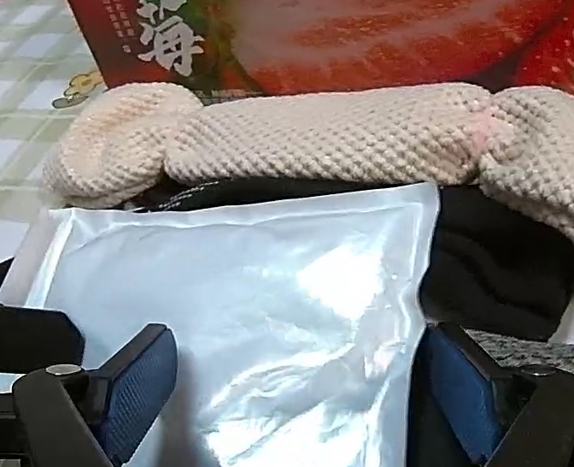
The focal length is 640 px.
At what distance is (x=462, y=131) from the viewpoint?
19.3 cm

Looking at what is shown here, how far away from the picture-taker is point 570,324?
18.3cm

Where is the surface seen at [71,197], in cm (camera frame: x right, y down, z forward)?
(-9.8, -1.6, 27.8)

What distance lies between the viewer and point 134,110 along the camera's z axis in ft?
0.897

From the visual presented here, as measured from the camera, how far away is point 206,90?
0.315 m

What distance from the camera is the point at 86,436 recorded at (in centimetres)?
7.8

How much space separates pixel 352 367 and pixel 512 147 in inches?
3.57

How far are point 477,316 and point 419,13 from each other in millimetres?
126

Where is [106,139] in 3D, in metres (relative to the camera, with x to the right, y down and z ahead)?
(-0.079, -0.040, 0.267)

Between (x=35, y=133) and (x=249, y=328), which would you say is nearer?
(x=249, y=328)

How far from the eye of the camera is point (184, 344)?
0.519 feet

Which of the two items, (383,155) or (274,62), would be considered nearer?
(383,155)

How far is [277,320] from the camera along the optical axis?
153 millimetres

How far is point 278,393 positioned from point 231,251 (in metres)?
0.041

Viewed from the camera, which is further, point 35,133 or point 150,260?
point 35,133

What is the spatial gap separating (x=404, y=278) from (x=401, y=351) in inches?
0.75

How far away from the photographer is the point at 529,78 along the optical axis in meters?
0.244
